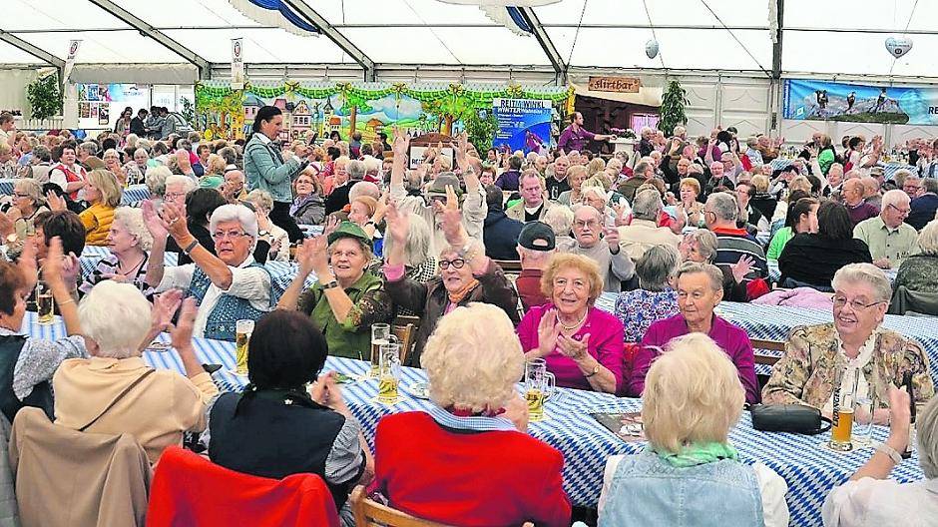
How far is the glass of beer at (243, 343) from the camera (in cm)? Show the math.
Opposite edges: (245, 319), (242, 374)
Actual size ~ 17.8 cm
Apparent size = sqrt((245 - 242)**2 + (374 - 319)**2) = 55 px
Focal length ~ 1020 px
Distance = focal length * actual size / apparent size = 1020 * 17.8 / 55 = 330.1 cm
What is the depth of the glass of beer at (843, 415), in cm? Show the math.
Opposite edges: (847, 368), (843, 451)
Actual size ~ 21.6 cm
Apparent size = sqrt((847 - 843)**2 + (451 - 368)**2) = 83 px
Distance = focal length * actual size / apparent size = 1020 * 21.6 / 83 = 265.4 cm
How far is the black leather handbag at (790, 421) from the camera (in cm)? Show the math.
Opposite edges: (750, 415), (831, 421)
Actual size ~ 22.2 cm
Apparent size = sqrt((831 - 750)**2 + (421 - 415)**2) = 81 px
Distance = focal length * actual size / apparent size = 1020 * 22.2 / 81 = 279.6 cm
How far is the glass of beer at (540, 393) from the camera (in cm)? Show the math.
Opposite edges: (540, 358), (538, 420)
Actual size ~ 18.0 cm
Apparent size = sqrt((540 - 538)**2 + (420 - 358)**2) = 62 px
Distance = focal length * actual size / apparent size = 1020 * 18.0 / 62 = 296.1 cm
